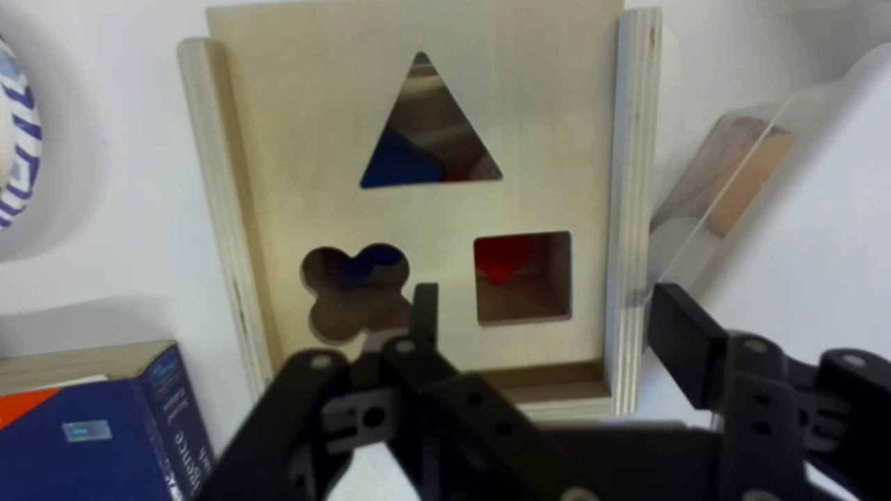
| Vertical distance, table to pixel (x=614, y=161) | 124 millimeters. |
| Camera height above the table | 292 millimeters. |
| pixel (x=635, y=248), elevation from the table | 132 millimeters. |
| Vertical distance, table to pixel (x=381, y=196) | 122 millimeters. |
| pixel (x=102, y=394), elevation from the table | 38 millimeters. |
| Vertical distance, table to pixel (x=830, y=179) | 106 millimeters. |
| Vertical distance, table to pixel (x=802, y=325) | 106 millimeters. |
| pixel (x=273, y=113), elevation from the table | 123 millimeters. |
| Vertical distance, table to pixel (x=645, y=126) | 132 millimeters. |
